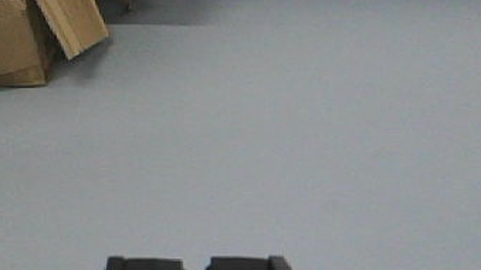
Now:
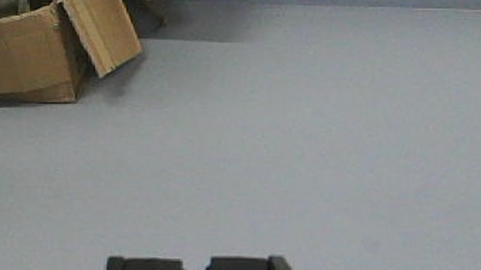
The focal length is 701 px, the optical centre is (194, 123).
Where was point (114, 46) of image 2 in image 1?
[81, 30]
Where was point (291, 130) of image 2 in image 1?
[252, 105]
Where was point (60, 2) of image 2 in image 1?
out of view
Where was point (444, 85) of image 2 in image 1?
[396, 60]
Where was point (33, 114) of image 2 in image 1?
[4, 97]
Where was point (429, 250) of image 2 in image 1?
[380, 210]
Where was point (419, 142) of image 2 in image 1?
[372, 113]
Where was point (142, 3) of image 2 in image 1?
out of view
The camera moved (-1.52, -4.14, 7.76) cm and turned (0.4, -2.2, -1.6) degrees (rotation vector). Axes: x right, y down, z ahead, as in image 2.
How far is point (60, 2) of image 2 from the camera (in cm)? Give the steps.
Same point in image 1: out of view, so can't triangulate
Depth by eye ≈ 160.3 cm
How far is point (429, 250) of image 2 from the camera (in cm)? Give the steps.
Same point in image 1: (380, 210)
Lens distortion: small
Without the rotation = (380, 210) rotated by (-0.4, 2.2, 1.6) degrees = (407, 222)
Shift in y = 222 - 250 = -28 px
Pixels from centre = 222 - 123 = 99 px
Depth = (focal length · move down - pixels from centre · move ahead) / shift = (701 · (-4.14) - 99 · 7.76) / (-28) = (-2902.14 - 768.24) / (-28) = -3670.38 / (-28) = 131.1 cm
